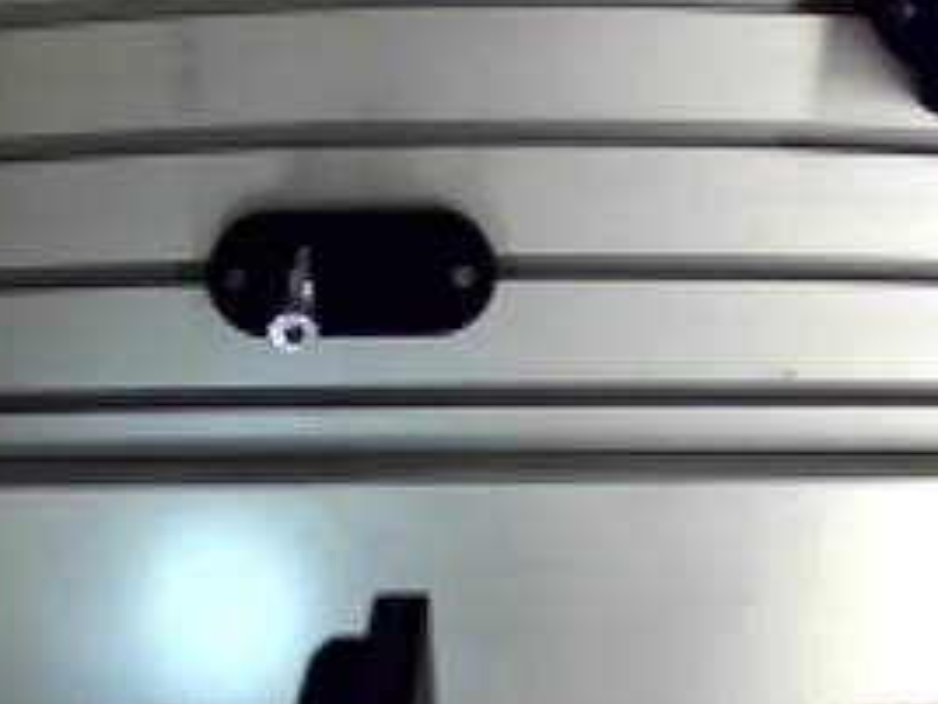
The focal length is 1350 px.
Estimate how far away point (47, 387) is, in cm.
49.9
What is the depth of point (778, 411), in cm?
51.5
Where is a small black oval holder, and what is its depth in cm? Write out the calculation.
Location: (348, 278)
Endpoints: (204, 278), (498, 270)
Size in the image = sqrt((498 - 204)**2 + (278 - 270)**2) = 294 px
True size ~ 10.6 cm
Distance from the camera = focal length * true size / size in the image = 1350 * 10.6 / 294 = 48.7 cm
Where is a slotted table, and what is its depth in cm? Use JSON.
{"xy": [869, 337], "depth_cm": 50.2}
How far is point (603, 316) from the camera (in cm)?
49.6
